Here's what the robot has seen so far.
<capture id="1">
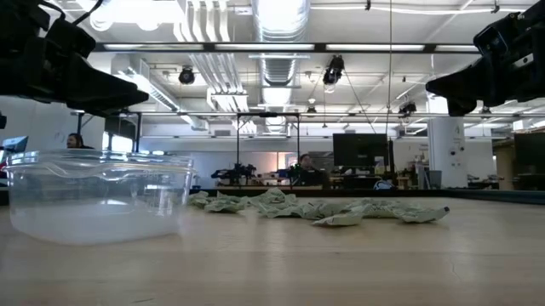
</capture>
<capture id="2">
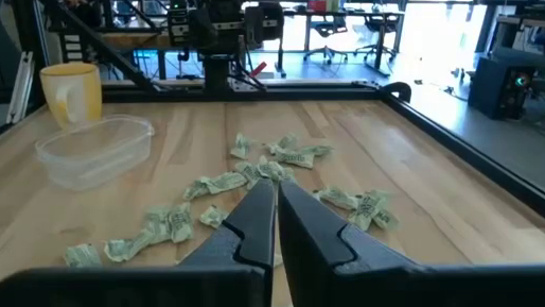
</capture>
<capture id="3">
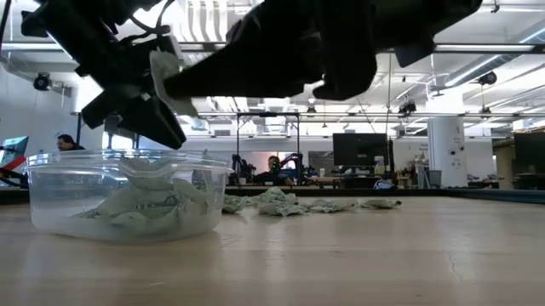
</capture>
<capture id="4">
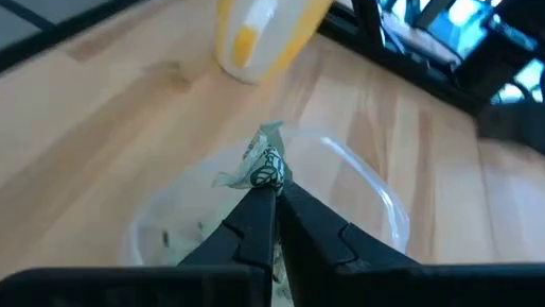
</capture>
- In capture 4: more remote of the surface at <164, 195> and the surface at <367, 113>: surface at <367, 113>
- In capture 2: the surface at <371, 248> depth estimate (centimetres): 6.8
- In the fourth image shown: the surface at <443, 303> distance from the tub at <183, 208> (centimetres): 17.4
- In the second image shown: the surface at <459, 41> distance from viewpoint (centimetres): 441.0
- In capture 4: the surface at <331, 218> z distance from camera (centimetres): 8.1
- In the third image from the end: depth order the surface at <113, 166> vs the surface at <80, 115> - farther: surface at <80, 115>
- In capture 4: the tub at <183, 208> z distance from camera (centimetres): 19.7
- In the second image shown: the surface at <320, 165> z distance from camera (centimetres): 49.6
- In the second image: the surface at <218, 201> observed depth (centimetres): 40.2
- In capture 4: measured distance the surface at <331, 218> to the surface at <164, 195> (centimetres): 14.0
